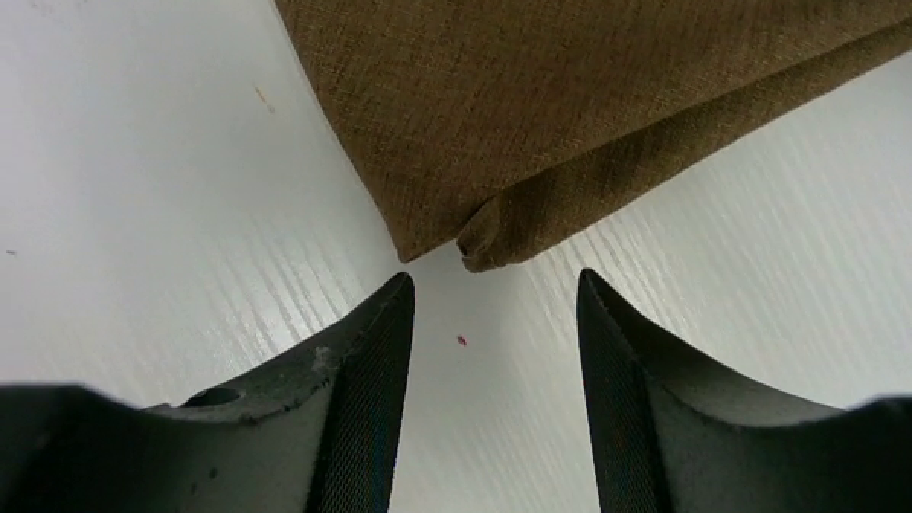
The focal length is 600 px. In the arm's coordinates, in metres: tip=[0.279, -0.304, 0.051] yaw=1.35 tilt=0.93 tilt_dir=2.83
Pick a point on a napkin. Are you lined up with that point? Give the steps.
Napkin: at (610, 23)
Going straight down, the gripper lands at: (480, 277)
Gap right in the picture ≈ 0.040 m
Gap up in the picture ≈ 0.077 m
Picture right, in the arm's axes = (cos(yaw), sin(yaw)) = (cos(1.35), sin(1.35)) = (0.219, 0.976)
Picture up, in the arm's axes = (-sin(yaw), cos(yaw)) = (-0.976, 0.219)
Move = gap right * picture right + gap up * picture up = 0.040 * (0.219, 0.976) + 0.077 * (-0.976, 0.219) = (-0.066, 0.056) m
New position = tip + move = (0.279, -0.304) + (-0.066, 0.056) = (0.213, -0.248) m
Length of the move = sqrt((-0.066)^2 + 0.056^2) = 0.087 m
Lined up (within 0.02 m)? 0.087 >= 0.02, so no
